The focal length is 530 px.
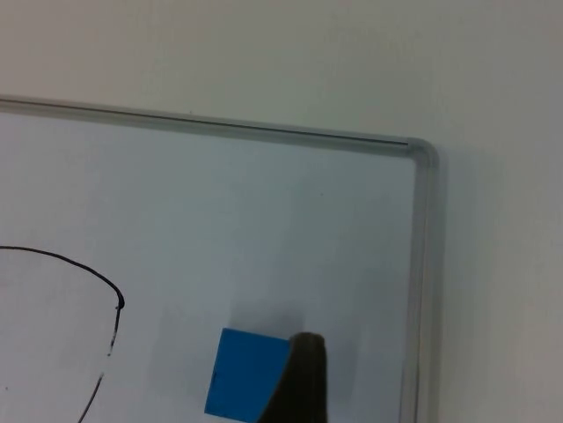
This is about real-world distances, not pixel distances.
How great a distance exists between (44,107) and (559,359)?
0.44 metres

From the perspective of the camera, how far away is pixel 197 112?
44.7cm

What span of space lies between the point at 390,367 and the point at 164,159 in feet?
0.76

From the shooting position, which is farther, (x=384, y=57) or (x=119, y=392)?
(x=384, y=57)

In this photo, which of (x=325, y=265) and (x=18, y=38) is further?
(x=18, y=38)

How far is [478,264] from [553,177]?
3.86 inches

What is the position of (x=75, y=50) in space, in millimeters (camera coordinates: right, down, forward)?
(-179, -154, 473)

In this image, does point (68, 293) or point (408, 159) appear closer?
point (68, 293)

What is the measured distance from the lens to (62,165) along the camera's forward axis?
42.9cm

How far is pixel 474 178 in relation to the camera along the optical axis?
0.42 m

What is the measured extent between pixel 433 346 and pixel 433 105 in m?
0.20

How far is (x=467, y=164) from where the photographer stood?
426 mm

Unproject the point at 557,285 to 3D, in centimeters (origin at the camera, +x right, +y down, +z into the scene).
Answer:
(19.9, 4.2, 39.0)

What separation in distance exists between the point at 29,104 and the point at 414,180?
0.32m

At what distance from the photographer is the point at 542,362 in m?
0.37

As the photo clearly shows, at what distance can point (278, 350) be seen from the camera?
0.32 meters

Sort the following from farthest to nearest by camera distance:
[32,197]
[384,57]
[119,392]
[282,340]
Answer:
1. [384,57]
2. [32,197]
3. [119,392]
4. [282,340]

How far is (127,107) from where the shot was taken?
44.9 centimetres

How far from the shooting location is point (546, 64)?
0.46m

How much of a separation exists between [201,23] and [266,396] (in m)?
0.34

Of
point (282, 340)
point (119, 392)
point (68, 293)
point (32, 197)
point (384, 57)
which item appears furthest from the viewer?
point (384, 57)

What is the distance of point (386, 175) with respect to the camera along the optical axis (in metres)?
0.42

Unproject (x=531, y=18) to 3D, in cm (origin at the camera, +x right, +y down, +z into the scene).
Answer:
(22.4, -18.5, 48.2)
